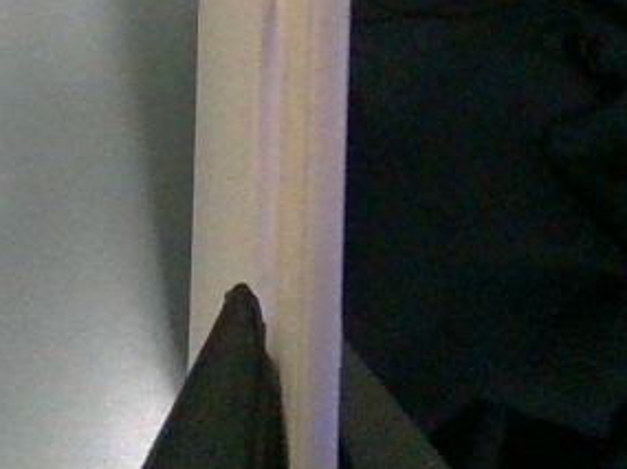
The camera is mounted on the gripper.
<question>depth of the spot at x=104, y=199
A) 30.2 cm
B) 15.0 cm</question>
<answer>A)</answer>
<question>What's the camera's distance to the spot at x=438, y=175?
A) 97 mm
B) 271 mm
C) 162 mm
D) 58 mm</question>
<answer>B)</answer>
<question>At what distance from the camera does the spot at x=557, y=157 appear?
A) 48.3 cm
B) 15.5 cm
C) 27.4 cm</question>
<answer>C)</answer>
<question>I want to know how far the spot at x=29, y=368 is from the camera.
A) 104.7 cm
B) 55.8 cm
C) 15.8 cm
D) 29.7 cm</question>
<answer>D)</answer>
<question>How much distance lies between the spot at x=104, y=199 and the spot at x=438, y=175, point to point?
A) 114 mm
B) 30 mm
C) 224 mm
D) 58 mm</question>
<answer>A)</answer>
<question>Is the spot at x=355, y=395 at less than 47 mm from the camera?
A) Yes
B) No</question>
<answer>B)</answer>
